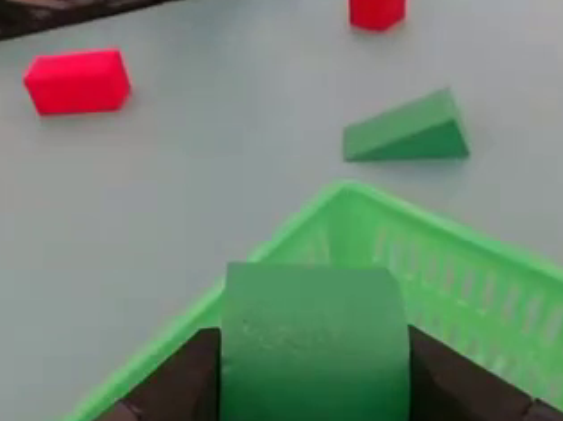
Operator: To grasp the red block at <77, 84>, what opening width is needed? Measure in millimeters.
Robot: roughly 37mm
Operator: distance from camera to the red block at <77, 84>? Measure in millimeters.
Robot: Estimated at 364mm.
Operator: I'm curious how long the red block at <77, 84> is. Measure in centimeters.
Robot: It comes to about 6.4cm.
